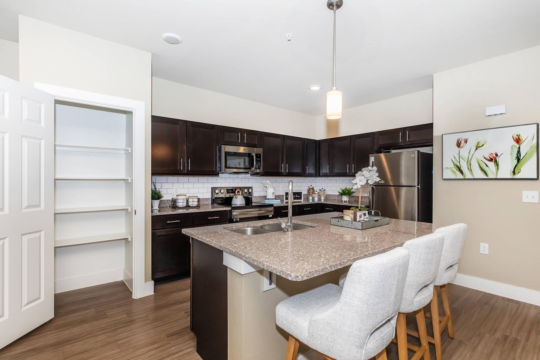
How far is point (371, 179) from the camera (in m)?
2.150
